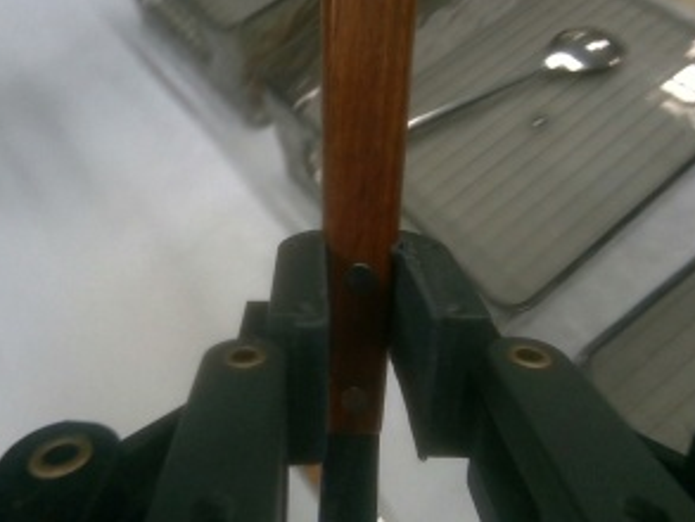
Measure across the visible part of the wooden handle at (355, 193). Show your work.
Physical size ~ 1.2 cm
Edges: (323, 193), (399, 193)
Size in the image = 399 - 323 = 76 px
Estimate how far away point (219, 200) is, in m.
0.293
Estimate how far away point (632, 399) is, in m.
0.221
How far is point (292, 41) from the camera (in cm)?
27.3
